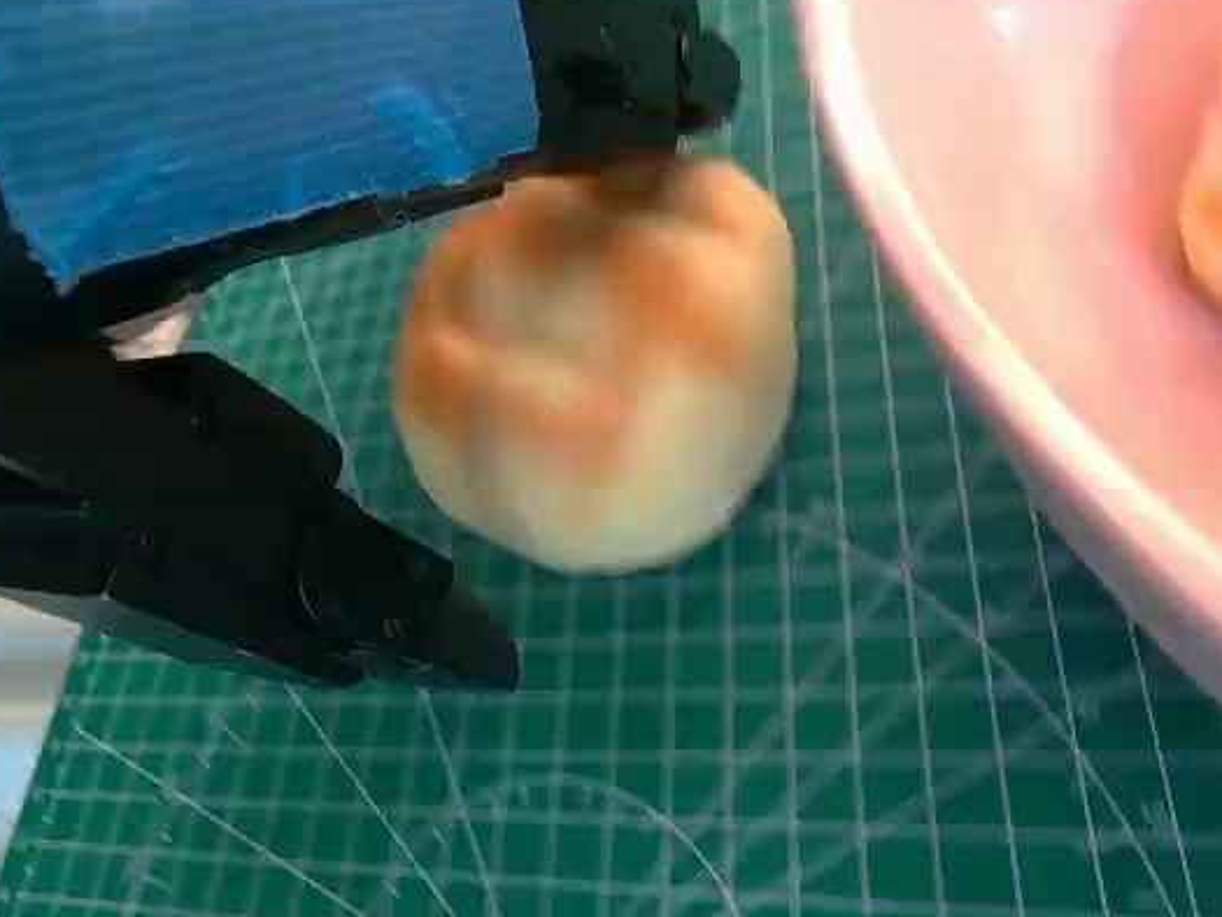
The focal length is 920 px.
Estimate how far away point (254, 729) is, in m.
0.180
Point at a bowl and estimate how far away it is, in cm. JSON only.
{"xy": [1016, 19], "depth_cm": 11.5}
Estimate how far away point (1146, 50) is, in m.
0.127
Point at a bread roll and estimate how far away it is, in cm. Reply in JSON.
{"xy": [597, 380], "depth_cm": 13.7}
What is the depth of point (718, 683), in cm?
14.8
